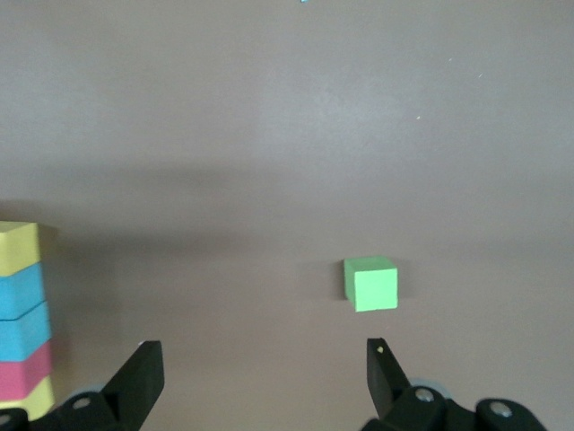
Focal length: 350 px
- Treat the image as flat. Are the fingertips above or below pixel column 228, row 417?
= above
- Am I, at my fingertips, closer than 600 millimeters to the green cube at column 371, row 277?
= yes
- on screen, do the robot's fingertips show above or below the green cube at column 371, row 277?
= below
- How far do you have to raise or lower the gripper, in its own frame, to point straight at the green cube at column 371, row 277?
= 59 millimeters down
